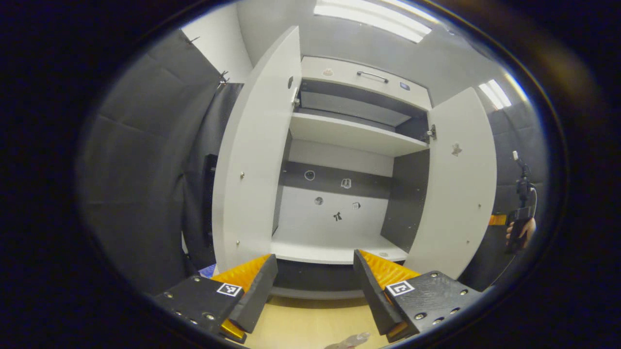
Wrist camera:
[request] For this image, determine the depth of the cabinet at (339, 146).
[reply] 703 millimetres
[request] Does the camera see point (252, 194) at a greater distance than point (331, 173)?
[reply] no
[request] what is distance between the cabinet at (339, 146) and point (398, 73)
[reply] 492 millimetres
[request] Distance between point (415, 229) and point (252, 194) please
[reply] 541 millimetres
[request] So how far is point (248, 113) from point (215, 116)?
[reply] 934 millimetres
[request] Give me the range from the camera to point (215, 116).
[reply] 810 millimetres
